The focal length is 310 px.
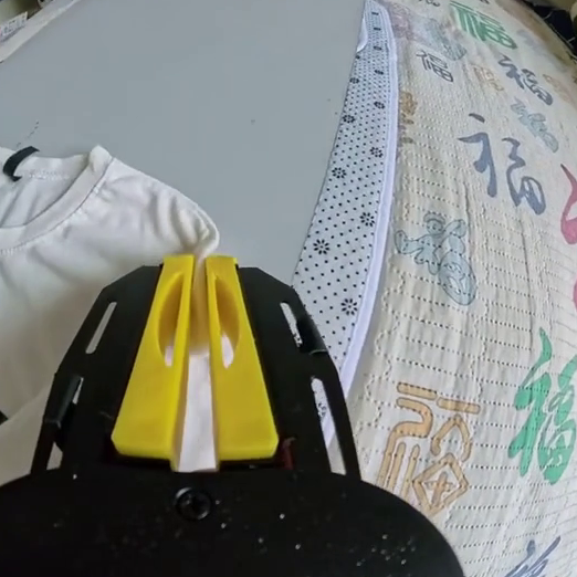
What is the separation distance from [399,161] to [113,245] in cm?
24.4

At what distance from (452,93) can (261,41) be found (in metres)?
0.240

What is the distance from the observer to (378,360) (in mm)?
202

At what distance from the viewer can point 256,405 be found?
7.0 centimetres

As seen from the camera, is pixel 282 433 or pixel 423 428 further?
pixel 423 428

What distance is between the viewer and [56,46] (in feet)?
0.860

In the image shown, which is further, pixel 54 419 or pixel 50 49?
pixel 50 49

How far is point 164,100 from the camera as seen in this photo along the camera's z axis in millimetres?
241

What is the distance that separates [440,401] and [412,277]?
0.087 m

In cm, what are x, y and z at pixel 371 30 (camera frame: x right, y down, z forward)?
(14.2, -34.5, 34.4)

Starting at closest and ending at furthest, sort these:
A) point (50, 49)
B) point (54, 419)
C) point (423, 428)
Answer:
1. point (54, 419)
2. point (423, 428)
3. point (50, 49)

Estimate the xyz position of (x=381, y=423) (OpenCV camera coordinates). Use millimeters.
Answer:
(63, 84, 190)

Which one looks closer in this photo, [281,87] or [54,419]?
[54,419]

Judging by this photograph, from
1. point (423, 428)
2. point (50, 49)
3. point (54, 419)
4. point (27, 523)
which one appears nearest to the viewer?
point (27, 523)

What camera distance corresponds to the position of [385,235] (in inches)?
9.06

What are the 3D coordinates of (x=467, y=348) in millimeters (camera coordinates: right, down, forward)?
(132, 44, 214)

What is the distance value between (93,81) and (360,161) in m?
0.288

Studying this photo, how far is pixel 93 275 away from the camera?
0.178 meters

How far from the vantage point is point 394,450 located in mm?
185

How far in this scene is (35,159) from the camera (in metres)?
0.197

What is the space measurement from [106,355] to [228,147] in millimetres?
208

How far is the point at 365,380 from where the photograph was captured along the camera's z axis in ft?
0.645

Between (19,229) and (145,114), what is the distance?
152 mm
